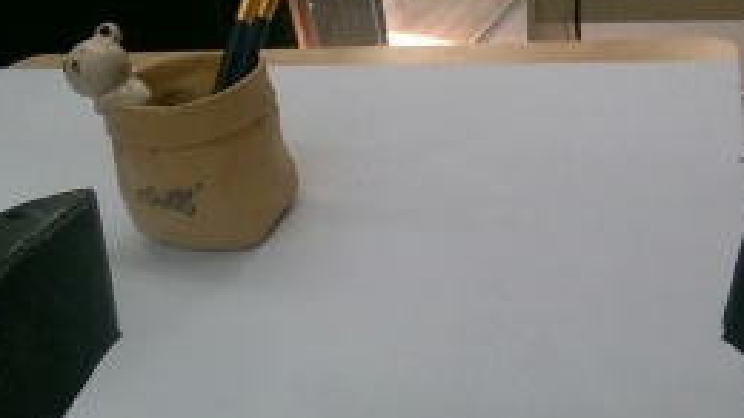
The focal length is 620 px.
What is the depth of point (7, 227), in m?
0.08
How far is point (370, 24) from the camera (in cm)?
218.1
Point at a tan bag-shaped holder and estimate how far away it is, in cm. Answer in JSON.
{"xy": [207, 176], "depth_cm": 27.2}
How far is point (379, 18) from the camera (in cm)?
221.8
